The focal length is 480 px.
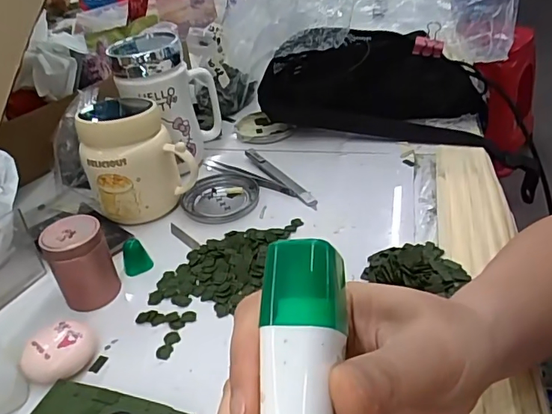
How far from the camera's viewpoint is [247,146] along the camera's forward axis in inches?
23.45

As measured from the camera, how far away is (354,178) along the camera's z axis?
1.692 ft

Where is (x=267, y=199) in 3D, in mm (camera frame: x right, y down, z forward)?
(-9, -7, 494)

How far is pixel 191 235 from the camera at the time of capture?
0.460 meters

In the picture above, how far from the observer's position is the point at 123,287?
414mm

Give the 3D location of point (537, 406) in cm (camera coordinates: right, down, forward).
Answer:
(15.5, 11.9, 28.8)

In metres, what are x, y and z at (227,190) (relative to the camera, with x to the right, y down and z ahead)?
(-0.052, -0.017, 0.512)

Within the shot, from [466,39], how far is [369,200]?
37.8 cm

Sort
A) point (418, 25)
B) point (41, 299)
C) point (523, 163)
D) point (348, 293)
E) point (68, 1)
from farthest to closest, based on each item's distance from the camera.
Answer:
point (68, 1)
point (418, 25)
point (523, 163)
point (41, 299)
point (348, 293)

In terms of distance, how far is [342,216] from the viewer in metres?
0.462

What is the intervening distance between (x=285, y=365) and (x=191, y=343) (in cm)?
22.4

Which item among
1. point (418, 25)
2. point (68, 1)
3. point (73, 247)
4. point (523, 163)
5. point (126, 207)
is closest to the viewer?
point (73, 247)

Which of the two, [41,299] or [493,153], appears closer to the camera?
[41,299]

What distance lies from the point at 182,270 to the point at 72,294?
0.292 feet

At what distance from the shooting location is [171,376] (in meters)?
0.330

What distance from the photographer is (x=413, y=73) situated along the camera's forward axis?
1.881 feet

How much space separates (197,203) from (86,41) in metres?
0.296

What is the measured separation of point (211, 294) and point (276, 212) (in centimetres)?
12.1

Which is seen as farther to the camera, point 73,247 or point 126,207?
point 126,207

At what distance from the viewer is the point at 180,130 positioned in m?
0.522

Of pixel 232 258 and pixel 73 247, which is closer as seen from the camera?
pixel 73 247

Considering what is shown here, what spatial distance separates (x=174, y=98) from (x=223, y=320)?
0.247 m

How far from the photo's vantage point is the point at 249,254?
415 millimetres
